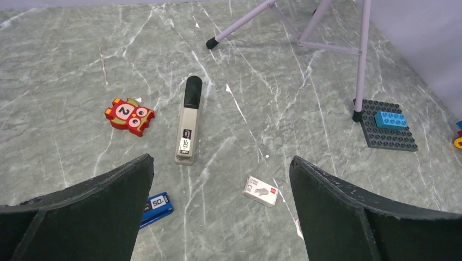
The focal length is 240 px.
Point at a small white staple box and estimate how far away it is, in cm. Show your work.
Position in the image: (259, 190)
Edge pixels: (246, 184), (276, 199)
Size in the image = sqrt((276 - 246)^2 + (199 - 184)^2) = 34 px
Real size ≈ 5.6 cm
Distance from the camera = focal length * real size / size in the image = 240 * 5.6 / 34 = 39.5 cm
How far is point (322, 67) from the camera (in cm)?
60.2
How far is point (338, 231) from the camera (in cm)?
8.3
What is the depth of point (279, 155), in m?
0.448
